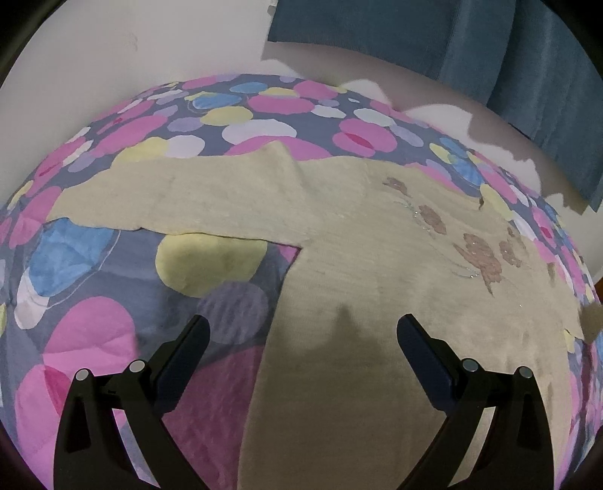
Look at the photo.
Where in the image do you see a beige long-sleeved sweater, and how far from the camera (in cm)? (358, 264), 19 centimeters
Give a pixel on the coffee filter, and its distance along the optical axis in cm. The camera can't see the coffee filter from here.
